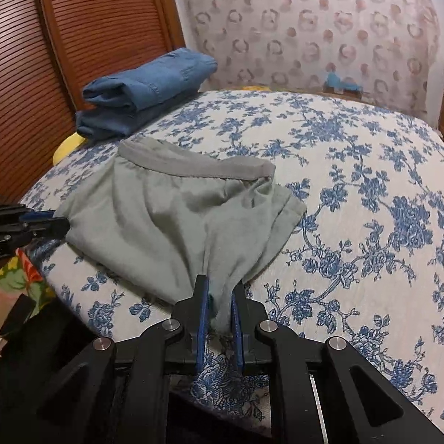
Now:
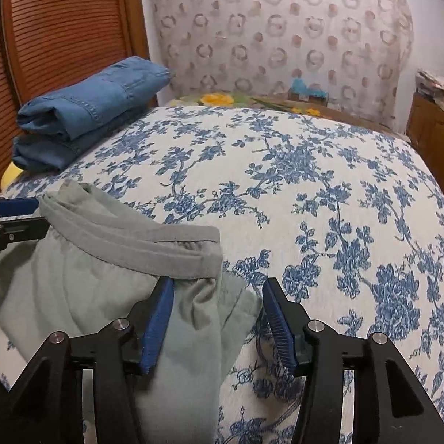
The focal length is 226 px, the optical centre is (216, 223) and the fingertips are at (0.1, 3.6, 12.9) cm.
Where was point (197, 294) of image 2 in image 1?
[258, 186]
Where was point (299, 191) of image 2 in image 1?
[330, 146]
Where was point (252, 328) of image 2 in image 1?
[299, 222]
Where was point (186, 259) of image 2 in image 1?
[249, 166]
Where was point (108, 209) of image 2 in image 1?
[181, 154]
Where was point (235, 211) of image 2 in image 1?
[282, 156]
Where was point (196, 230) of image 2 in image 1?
[256, 158]
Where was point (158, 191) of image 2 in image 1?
[220, 145]
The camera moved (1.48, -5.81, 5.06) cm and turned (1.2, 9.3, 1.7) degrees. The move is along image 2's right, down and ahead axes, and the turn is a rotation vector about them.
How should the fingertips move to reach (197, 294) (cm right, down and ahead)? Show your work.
In image 1: (258, 186)
Lens distortion: small
Corrected for the turn = (258, 186) rotated by (-1.2, -9.3, -1.7) degrees = (220, 191)
Parallax in y = 191 - 294 = -103 px
Pixels from centre = 191 - 223 = -32 px
Depth = (focal length * move down - pixels from centre * move ahead) / parallax = (226 * (-5.81) - (-32) * 5.06) / (-103) = (-1313.06 - (-161.92)) / (-103) = -1151.14 / (-103) = 11.2 cm
Right of the camera = (x - centre x) * depth / focal length = (197 - 216) * 11.2 / 226 = -0.9 cm
Down from the camera = (y - centre y) * depth / focal length = (294 - 223) * 11.2 / 226 = 3.5 cm
Offset = (right, down, depth) - fingertips = (-0.9, 3.5, 11.2) - (0.1, 3.6, 12.9) = (-1.0, -0.1, -1.7) cm
Between the fingers? yes
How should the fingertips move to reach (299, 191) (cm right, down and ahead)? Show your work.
In image 1: (330, 146)
Lens distortion: too large to triangulate
Estimated depth ≈ 19.5 cm
Right of the camera ≈ 7.5 cm
Down from the camera ≈ -2.9 cm
Offset = (right, down, depth) - fingertips = (7.5, -2.9, 19.5) - (0.1, 3.6, 12.9) = (7.4, -6.5, 6.6) cm
Between the fingers? no
